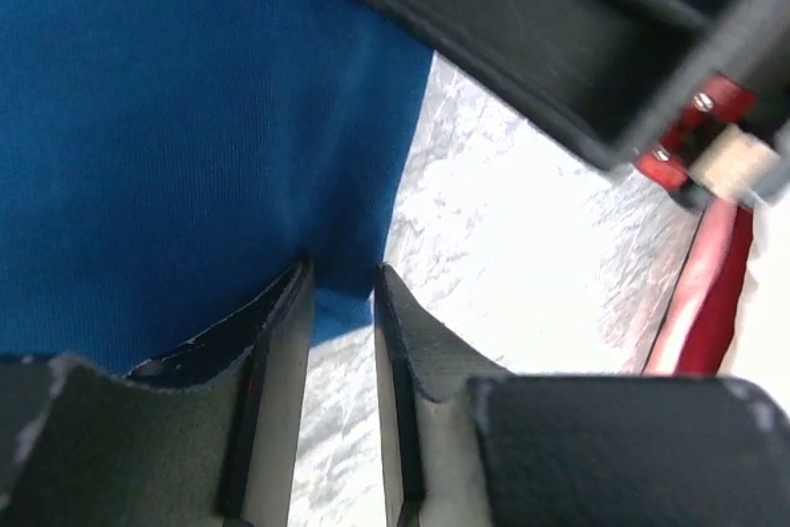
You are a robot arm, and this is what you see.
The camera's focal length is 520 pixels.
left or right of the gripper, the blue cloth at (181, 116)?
left
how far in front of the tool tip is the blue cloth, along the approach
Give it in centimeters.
1.4
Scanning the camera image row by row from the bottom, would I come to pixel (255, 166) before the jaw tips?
no
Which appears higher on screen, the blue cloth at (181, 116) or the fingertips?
the blue cloth at (181, 116)
